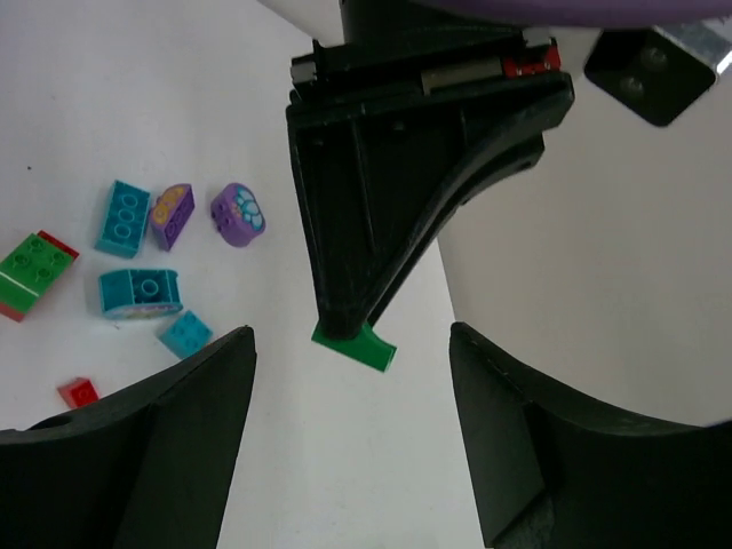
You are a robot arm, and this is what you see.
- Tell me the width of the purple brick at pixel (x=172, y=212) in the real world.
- 3.4 cm, roughly.
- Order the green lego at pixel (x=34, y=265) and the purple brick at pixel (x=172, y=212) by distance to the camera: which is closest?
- The green lego, I think.
